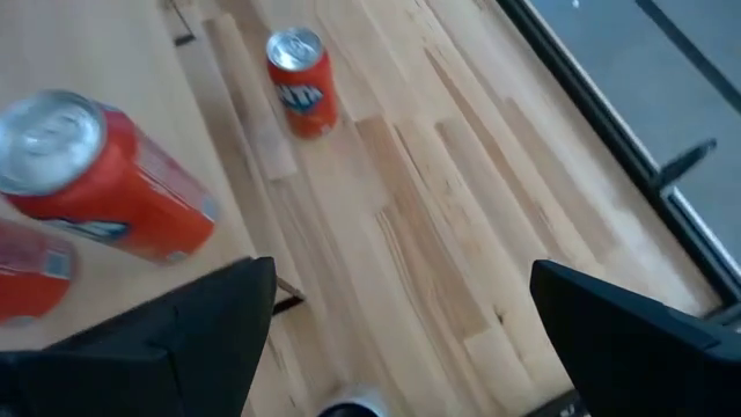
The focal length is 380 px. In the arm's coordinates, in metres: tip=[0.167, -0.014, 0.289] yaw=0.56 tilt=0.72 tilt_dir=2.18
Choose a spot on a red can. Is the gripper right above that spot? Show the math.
Red can: pixel (37, 255)
Going straight down, the gripper lands at: (398, 328)
Error right in the picture ≈ -0.236 m
Error up in the picture ≈ 0.034 m
Picture right, in the arm's axes = (cos(yaw), sin(yaw)) = (cos(0.56), sin(0.56)) = (0.847, 0.531)
Picture up, in the arm's axes = (-sin(yaw), cos(yaw)) = (-0.531, 0.847)
Move = error right * picture right + error up * picture up = -0.236 * (0.847, 0.531) + 0.034 * (-0.531, 0.847) = (-0.218, -0.097) m
Target = tip + move = (0.167, -0.014) + (-0.218, -0.097) = (-0.051, -0.111) m
Length of the move = sqrt((-0.218)^2 + (-0.097)^2) = 0.239 m
Lined up (within 0.02 m)? 0.239 >= 0.02, so no
